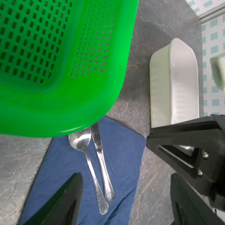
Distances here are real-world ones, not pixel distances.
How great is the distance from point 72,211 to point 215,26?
2.703 feet

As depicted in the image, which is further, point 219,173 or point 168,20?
point 168,20

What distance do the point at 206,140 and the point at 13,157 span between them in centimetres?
21.1

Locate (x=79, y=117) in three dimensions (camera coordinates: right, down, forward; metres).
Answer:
(-0.025, 0.003, 0.104)

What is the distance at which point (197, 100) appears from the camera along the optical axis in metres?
0.342

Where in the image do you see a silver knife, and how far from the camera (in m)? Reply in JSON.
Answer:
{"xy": [99, 150], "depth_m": 0.223}

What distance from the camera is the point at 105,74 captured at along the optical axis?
128 millimetres

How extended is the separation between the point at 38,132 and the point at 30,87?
98 millimetres

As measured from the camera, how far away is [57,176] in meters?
0.183

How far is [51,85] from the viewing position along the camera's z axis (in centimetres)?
17.5

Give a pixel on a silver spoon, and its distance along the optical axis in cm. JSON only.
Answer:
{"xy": [80, 139], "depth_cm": 20.3}

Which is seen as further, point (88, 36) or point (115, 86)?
point (88, 36)

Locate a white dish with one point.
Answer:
[173, 78]

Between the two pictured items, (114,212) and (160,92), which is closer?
(114,212)

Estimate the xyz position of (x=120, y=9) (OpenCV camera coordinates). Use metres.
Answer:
(0.009, -0.108, 0.136)

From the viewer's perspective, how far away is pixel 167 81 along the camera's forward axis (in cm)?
25.3

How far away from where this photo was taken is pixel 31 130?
8.5cm

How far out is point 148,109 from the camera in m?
0.305

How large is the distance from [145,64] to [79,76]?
0.644 feet

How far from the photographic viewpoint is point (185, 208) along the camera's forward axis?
0.069m
